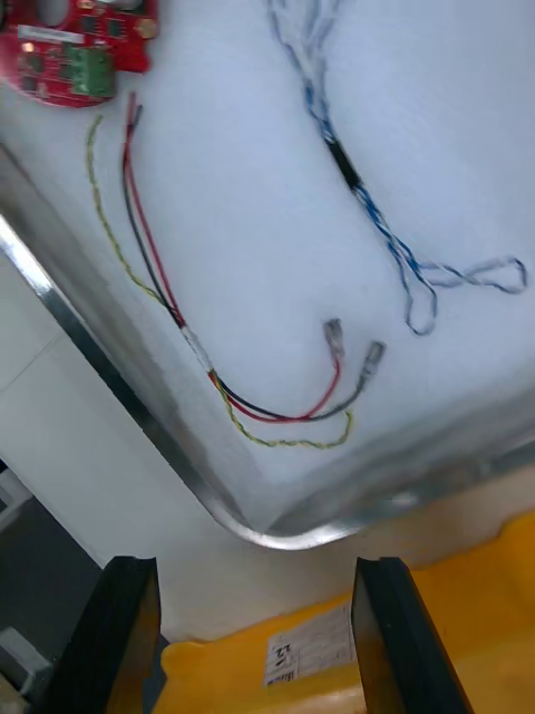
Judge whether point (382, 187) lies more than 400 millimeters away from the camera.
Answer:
No
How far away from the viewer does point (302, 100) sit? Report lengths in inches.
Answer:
Roughly 6.5 inches
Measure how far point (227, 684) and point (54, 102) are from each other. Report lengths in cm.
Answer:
Roughly 30.6 centimeters
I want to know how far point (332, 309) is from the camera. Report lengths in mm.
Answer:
Roughly 190 millimeters
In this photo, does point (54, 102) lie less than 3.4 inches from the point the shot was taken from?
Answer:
No
